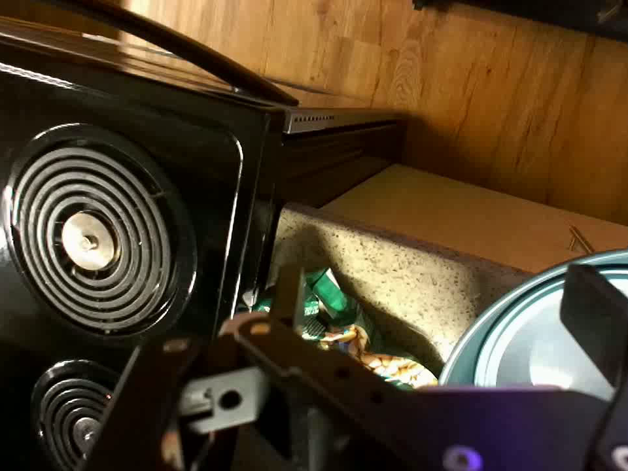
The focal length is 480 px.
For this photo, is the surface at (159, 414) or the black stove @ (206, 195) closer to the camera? the surface at (159, 414)
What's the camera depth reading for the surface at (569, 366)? 42.0 centimeters
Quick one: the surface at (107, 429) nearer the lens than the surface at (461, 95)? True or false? true
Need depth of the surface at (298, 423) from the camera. 9.8 centimeters
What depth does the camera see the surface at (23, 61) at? 48.3 centimeters
